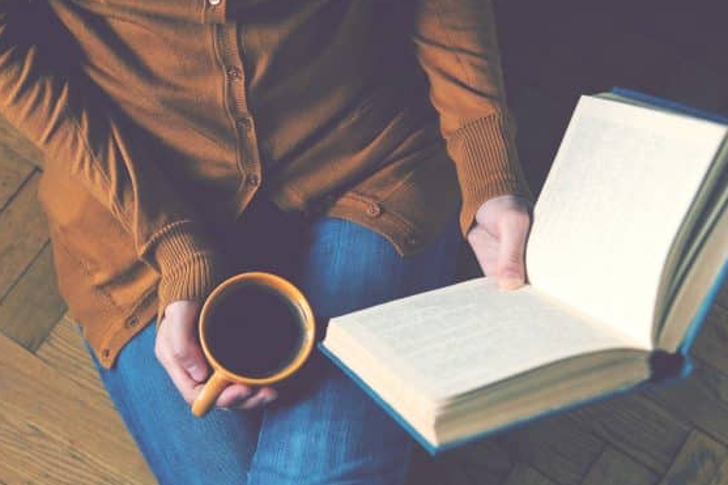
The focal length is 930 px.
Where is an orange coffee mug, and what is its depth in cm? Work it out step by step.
Pixel: (252, 334)
Endpoints: (192, 411), (292, 284)
Size in the image = √((292 − 192)² + (411 − 284)²) = 162 px
Actual size ≈ 10.9 cm
Depth = focal length × actual size / size in the image = 930 × 10.9 / 162 = 62.6 cm
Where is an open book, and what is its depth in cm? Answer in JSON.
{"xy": [584, 276], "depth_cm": 53.9}
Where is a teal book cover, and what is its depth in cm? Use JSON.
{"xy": [658, 357], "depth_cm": 50.7}
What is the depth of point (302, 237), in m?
0.74
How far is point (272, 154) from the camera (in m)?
0.69
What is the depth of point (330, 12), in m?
0.64
